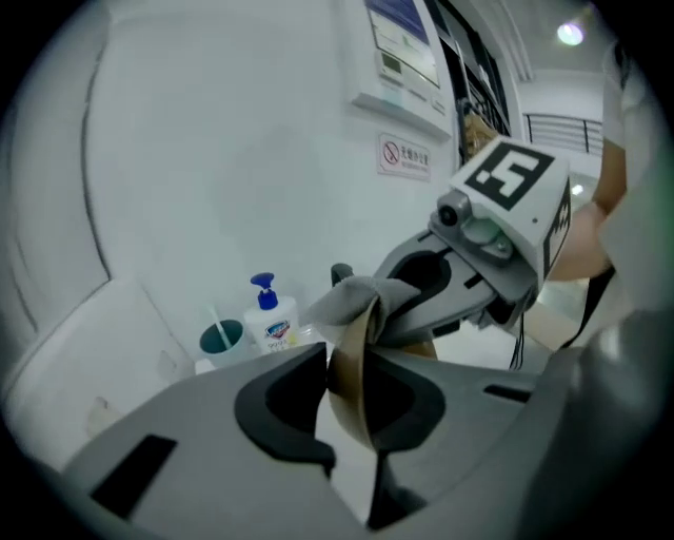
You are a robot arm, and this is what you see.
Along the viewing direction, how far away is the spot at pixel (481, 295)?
8.0 centimetres.
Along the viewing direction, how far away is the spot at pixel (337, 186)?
34.8 centimetres.
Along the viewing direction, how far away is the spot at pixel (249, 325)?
22.9 centimetres.
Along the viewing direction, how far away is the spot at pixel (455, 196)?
9.8 centimetres.
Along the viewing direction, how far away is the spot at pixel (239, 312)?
33.0 centimetres.
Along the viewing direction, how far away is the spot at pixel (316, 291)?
41.0 centimetres.
